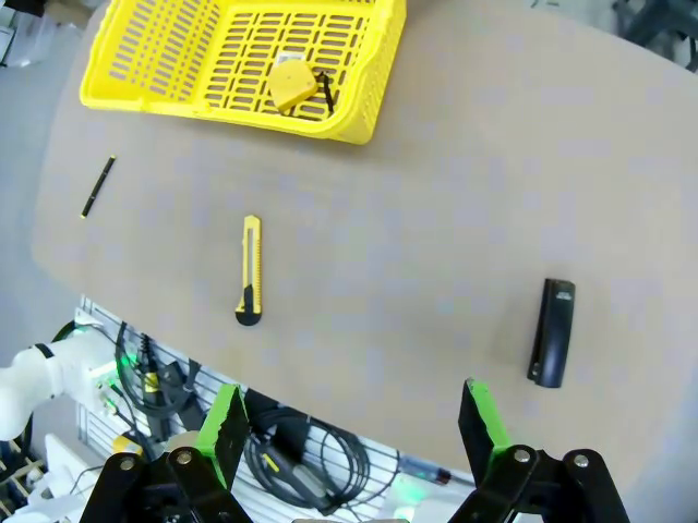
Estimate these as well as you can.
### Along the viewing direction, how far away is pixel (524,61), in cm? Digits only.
39.9

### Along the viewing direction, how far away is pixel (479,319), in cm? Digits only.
43.7

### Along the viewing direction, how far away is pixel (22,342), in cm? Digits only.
208.4

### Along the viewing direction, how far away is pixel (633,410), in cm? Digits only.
38.5

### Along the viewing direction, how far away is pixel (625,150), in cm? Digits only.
37.4

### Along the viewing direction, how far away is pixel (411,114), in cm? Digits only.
44.3

